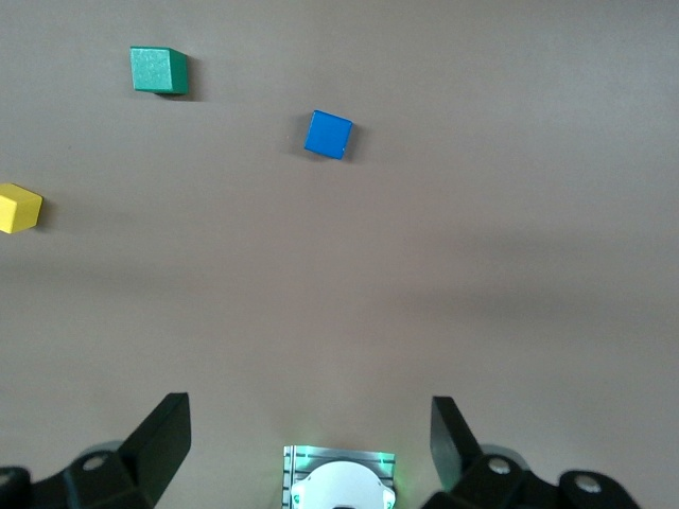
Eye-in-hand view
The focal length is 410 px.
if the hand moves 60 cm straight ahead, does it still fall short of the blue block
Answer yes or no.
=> no
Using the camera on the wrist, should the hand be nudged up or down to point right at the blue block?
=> up
